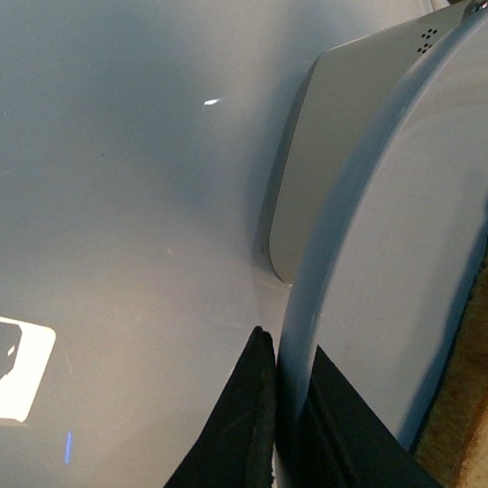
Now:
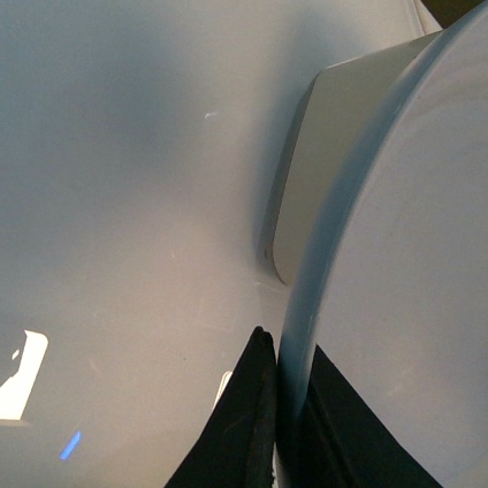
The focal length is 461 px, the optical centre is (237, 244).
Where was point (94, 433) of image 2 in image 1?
[92, 430]
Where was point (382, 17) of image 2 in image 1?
out of view
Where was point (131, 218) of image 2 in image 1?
[125, 210]
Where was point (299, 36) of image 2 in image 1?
[300, 17]
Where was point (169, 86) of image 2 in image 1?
[163, 73]
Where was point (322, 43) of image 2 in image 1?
[325, 24]
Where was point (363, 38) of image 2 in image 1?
[368, 18]
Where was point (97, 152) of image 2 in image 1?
[88, 143]
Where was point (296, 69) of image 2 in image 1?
[297, 53]
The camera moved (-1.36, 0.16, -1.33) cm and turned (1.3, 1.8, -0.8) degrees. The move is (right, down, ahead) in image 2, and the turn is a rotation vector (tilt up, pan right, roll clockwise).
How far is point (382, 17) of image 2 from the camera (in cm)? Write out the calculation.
In image 1: out of view, so can't triangulate
Estimated depth ≈ 58.3 cm
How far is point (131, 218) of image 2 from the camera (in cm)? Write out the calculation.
In image 1: (125, 210)
Lens distortion: small
Without the rotation = (125, 210) rotated by (-1.3, -1.8, 0.8) degrees = (110, 219)
Disparity in x = 110 - 131 = -21 px
Pixels from centre = 110 - 237 = -127 px
Depth = (focal length * move right - pixels from centre * move ahead) / disparity = (461 * (-1.36) - (-127) * (-1.33)) / (-21) = (-626.96 - 168.91) / (-21) = -795.87 / (-21) = 37.9 cm
